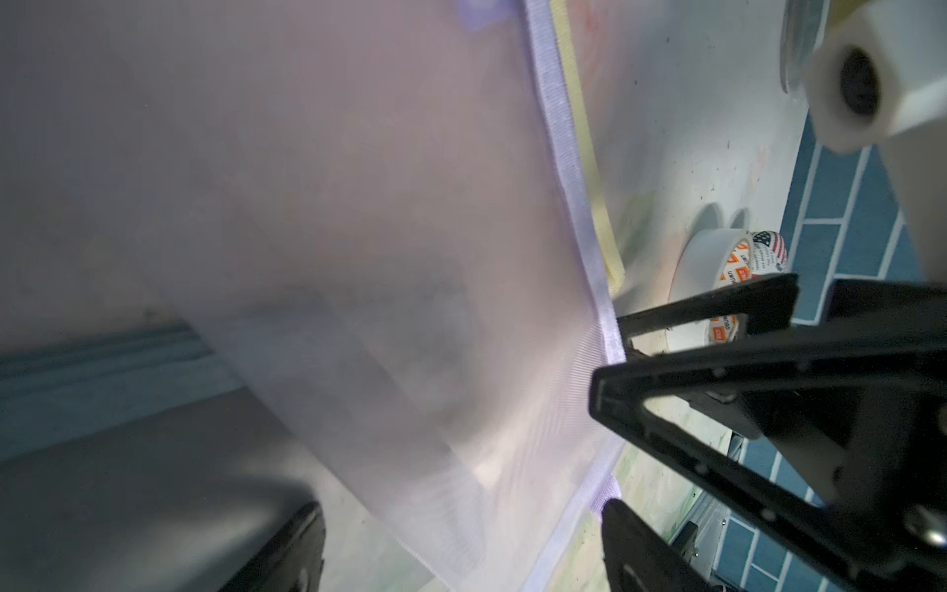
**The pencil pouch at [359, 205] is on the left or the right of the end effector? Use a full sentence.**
To grasp the pencil pouch at [359, 205], the jaws have to slide left.

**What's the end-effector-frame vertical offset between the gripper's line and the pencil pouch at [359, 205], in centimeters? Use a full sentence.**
The gripper's vertical error to the pencil pouch at [359, 205], expressed in its own frame, is 7 centimeters up.

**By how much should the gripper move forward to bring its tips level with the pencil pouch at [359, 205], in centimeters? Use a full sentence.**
Along the gripper's pointing direction, the pencil pouch at [359, 205] lies ahead of the fingertips by 2 centimeters.

